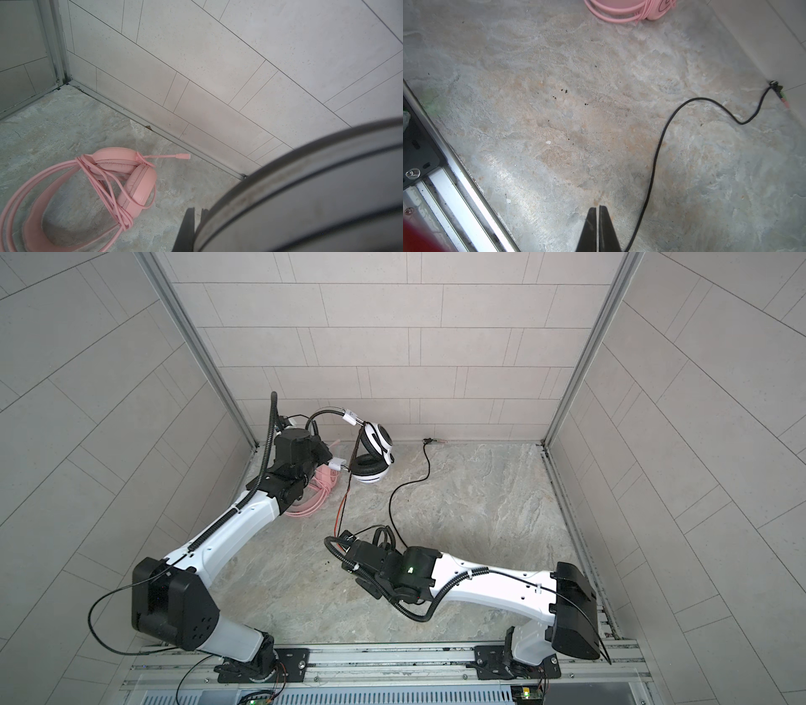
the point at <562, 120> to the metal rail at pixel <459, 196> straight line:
20 centimetres
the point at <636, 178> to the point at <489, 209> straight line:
26 centimetres
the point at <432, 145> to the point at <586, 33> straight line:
34 centimetres
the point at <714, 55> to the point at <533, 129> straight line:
49 centimetres
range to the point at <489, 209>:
23 centimetres
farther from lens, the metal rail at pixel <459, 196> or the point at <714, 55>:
the point at <714, 55>
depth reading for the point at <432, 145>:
22 centimetres
